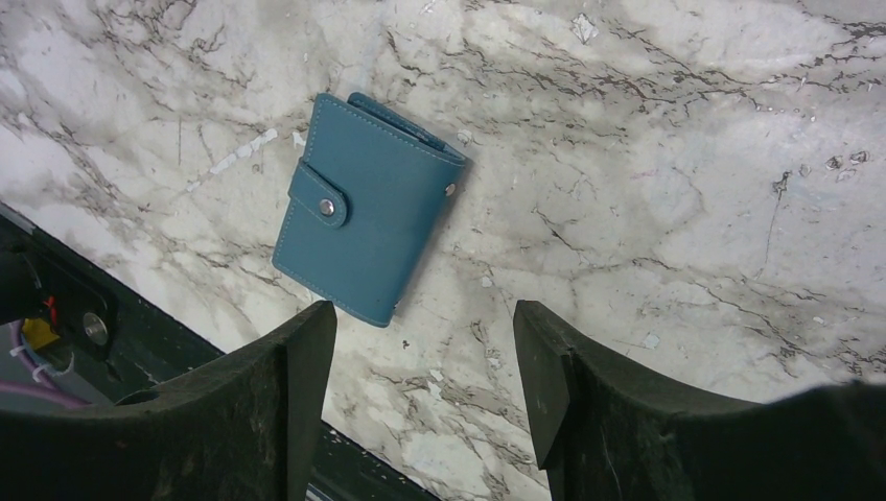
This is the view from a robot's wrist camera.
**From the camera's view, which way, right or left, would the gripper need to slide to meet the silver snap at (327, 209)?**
left

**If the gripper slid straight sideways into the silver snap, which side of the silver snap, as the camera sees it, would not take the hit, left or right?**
left

